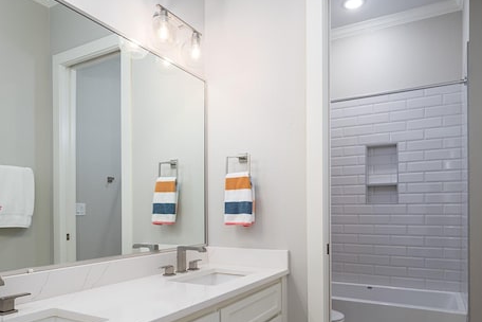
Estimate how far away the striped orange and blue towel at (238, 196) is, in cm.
194.7
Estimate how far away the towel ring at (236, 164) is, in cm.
202.1
